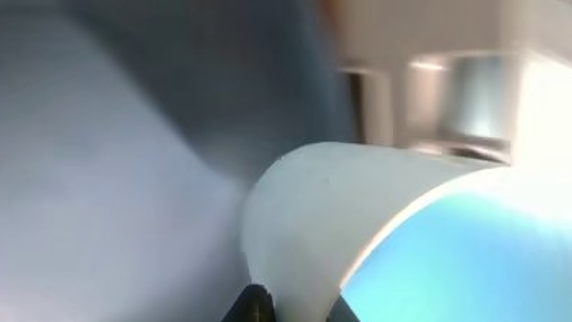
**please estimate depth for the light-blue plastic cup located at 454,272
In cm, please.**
13.3 centimetres.

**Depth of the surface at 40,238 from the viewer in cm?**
16.4 centimetres.

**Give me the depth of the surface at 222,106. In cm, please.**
20.7 centimetres.

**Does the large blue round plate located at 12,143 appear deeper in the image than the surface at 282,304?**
Yes.

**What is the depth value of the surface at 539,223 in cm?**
11.7 centimetres.

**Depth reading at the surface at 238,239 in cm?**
21.0 centimetres.

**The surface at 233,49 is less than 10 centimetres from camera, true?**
No.

